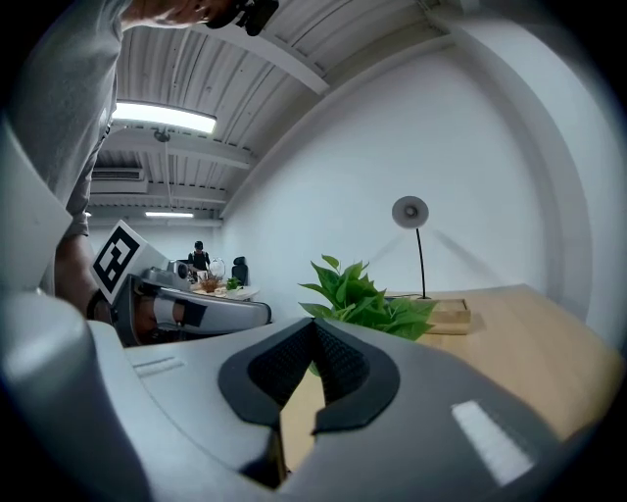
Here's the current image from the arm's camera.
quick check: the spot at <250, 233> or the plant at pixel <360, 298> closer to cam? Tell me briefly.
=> Looks like the plant at pixel <360, 298>.
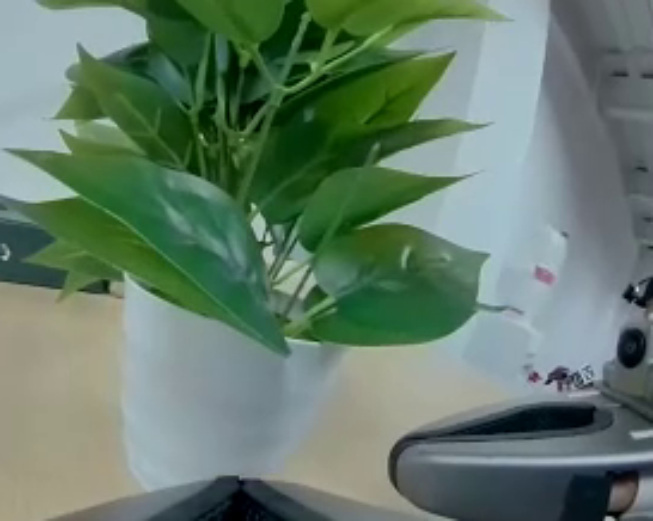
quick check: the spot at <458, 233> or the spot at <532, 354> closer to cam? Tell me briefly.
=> Looks like the spot at <458, 233>.
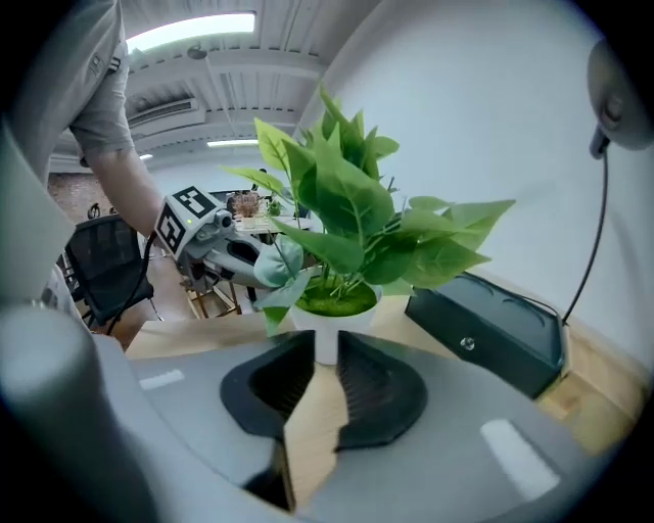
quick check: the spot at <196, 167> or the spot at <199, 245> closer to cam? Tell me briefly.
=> Looks like the spot at <199, 245>.
